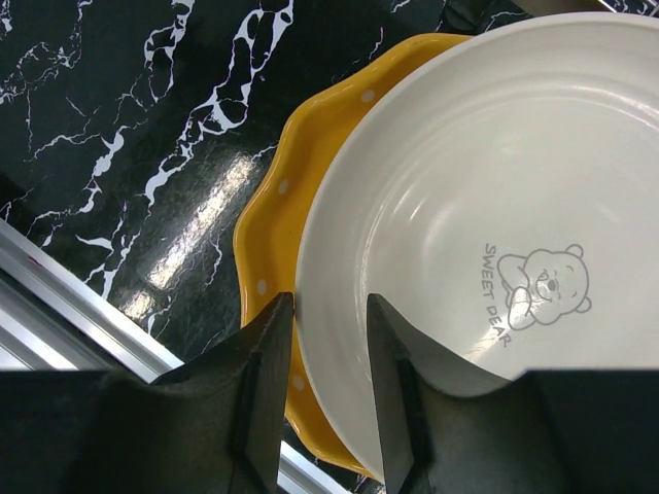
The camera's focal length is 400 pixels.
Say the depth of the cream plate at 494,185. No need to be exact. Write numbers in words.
One hundred fifty-eight millimetres.
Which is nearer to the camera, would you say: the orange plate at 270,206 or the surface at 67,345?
The orange plate at 270,206.
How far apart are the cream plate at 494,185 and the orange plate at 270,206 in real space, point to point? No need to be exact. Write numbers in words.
Eighty-eight millimetres.
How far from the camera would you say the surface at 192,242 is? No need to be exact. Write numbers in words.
Two hundred forty millimetres.
